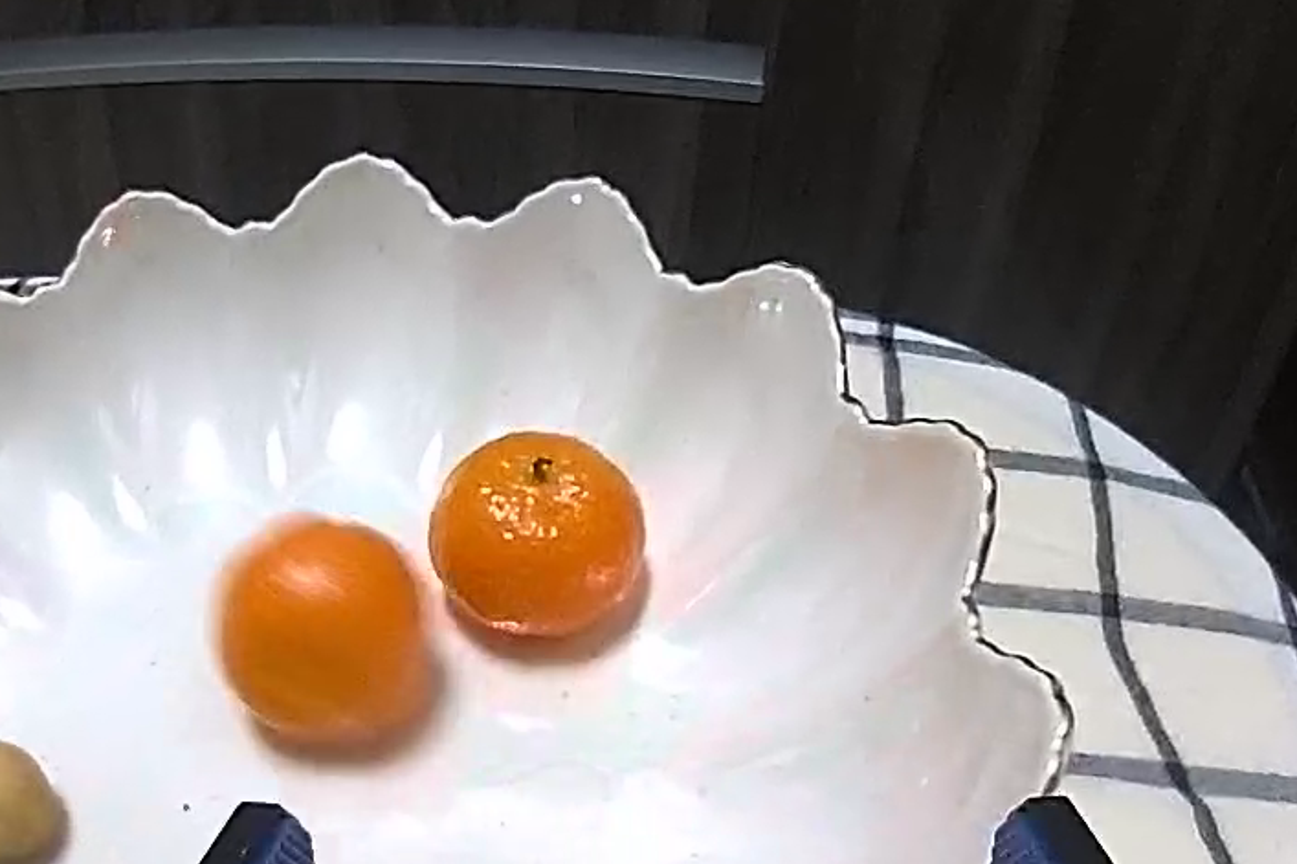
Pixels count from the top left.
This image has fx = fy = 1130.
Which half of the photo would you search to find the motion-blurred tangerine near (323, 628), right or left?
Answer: Left.
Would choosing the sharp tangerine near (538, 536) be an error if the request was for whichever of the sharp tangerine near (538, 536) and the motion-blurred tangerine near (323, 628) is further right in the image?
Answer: No.
